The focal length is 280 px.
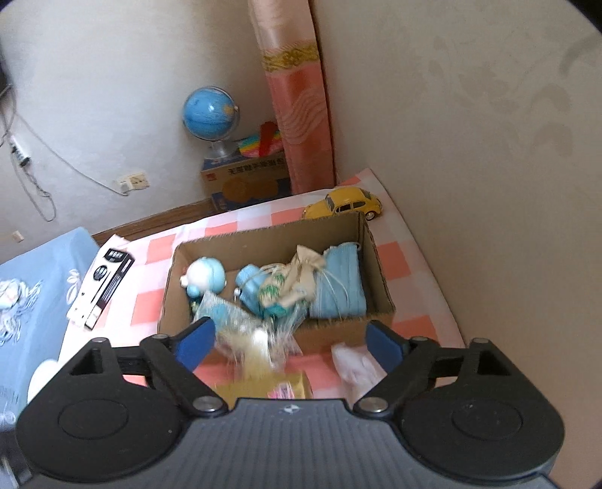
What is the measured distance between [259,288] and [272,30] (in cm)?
62.8

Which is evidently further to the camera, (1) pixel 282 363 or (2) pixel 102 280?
(2) pixel 102 280

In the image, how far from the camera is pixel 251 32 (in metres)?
0.806

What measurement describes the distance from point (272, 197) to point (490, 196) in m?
0.966

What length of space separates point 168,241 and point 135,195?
1.053 meters

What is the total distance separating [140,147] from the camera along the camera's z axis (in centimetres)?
107.9

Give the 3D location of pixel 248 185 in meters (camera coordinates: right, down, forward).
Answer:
(-0.166, -0.277, 1.041)

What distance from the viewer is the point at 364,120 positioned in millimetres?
458

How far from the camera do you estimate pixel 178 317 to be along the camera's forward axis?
28.6cm

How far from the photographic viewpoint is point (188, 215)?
1.379 metres

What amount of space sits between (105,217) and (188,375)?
5.365ft

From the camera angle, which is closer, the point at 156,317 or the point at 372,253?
the point at 372,253

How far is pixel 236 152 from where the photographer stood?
1.029 meters

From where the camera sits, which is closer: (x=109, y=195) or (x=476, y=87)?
(x=476, y=87)

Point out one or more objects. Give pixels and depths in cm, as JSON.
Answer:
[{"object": "round blue-and-white plush toy", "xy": [205, 277], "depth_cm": 31.5}, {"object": "pale tassel", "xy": [256, 335], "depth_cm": 22.7}, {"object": "yellow toy car", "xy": [344, 203], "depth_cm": 37.4}, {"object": "drawstring pouch", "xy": [297, 280], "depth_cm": 25.9}]

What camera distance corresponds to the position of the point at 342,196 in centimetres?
38.2

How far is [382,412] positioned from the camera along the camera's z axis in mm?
53

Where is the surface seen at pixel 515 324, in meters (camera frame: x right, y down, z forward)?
(0.179, 0.053, 0.166)
